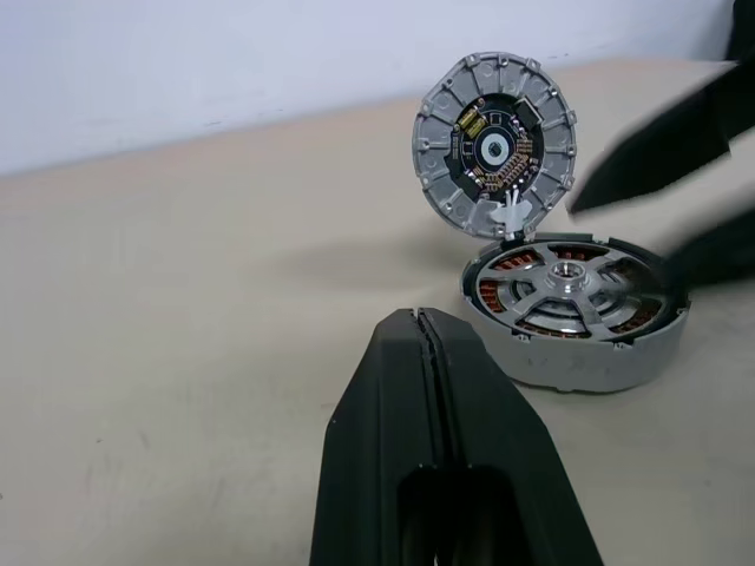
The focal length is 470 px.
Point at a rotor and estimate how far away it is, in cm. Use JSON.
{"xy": [565, 287], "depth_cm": 21.0}
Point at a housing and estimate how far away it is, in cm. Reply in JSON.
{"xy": [575, 336], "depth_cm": 18.2}
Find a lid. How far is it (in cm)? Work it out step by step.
Position in the image: (496, 146)
Edge pixels: (435, 210), (555, 83)
Size in pixels = √((555 − 435)² + (210 − 83)²) = 175 px
Physical size ≈ 8.8 cm
Depth = focal length × physical size ÷ size in pixels = 470 × 8.8 ÷ 175 = 23.6 cm
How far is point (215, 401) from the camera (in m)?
0.202
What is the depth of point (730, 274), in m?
0.123
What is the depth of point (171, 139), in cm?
59.9
